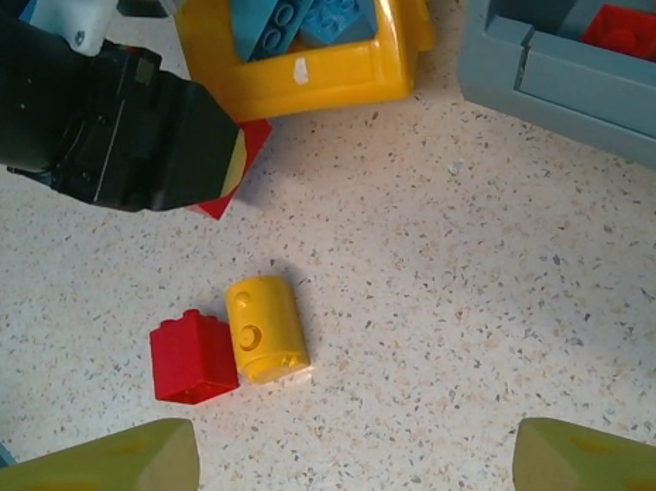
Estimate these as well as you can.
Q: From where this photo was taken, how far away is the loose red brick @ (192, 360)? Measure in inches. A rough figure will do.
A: 11 inches
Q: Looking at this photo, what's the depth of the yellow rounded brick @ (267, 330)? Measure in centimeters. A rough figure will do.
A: 28 centimeters
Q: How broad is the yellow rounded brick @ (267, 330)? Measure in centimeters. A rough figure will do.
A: 4 centimeters
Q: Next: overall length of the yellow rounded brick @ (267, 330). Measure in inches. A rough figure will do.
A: 2 inches
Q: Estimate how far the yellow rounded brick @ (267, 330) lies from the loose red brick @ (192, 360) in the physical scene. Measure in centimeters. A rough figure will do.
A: 4 centimeters
